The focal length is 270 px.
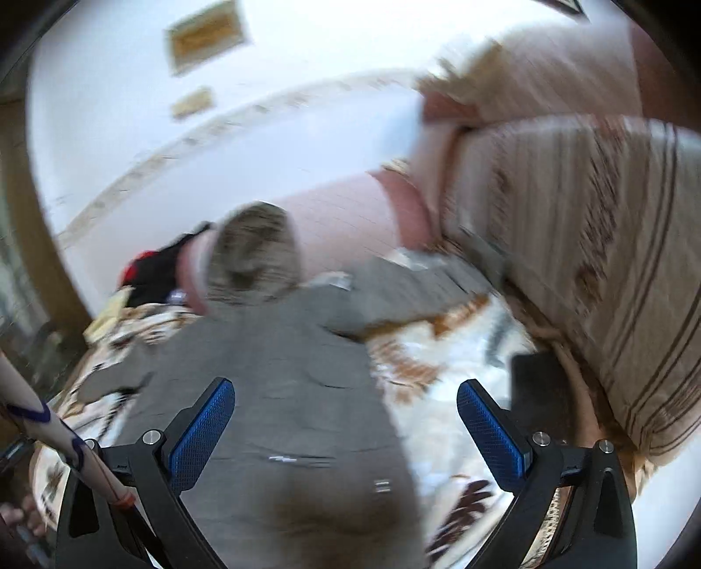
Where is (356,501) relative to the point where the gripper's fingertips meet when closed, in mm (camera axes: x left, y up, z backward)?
(-9, -169, -93)

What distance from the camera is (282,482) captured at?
25.8 cm

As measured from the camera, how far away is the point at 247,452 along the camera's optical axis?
304mm

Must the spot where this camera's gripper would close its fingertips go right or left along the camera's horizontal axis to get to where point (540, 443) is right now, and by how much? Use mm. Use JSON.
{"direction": "right", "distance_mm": 58}

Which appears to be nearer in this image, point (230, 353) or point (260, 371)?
point (260, 371)

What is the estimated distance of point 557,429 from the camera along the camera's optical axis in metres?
0.23

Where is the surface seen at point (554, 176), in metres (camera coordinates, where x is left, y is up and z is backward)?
(-0.313, 0.189, -0.280)

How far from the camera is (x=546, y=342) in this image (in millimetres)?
326

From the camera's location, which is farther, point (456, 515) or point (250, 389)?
point (250, 389)

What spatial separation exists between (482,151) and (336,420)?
23.38 inches

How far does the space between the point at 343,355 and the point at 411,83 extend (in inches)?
38.44

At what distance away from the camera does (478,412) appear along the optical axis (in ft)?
0.28

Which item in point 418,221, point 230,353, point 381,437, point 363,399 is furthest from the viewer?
point 418,221

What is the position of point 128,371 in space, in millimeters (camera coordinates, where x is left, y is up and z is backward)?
(521, -167, -471)

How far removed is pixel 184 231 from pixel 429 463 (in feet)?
3.72

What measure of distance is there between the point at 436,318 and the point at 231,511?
0.46 meters

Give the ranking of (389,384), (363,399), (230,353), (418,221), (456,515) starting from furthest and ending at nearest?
(418,221) > (230,353) > (389,384) > (363,399) > (456,515)

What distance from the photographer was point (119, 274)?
987 millimetres

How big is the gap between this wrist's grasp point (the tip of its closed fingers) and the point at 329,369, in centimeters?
28.0

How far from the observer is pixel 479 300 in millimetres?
482

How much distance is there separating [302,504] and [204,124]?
3.700 feet

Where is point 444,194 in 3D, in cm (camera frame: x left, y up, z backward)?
(-26.9, 29.4, -66.4)

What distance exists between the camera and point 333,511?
0.22 metres

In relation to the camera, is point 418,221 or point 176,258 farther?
point 176,258

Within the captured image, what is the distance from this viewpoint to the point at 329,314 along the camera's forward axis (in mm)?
505

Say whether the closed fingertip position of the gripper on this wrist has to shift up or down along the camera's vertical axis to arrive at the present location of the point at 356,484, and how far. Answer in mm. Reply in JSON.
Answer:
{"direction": "down", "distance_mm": 157}

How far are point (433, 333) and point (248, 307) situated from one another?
43.7 cm
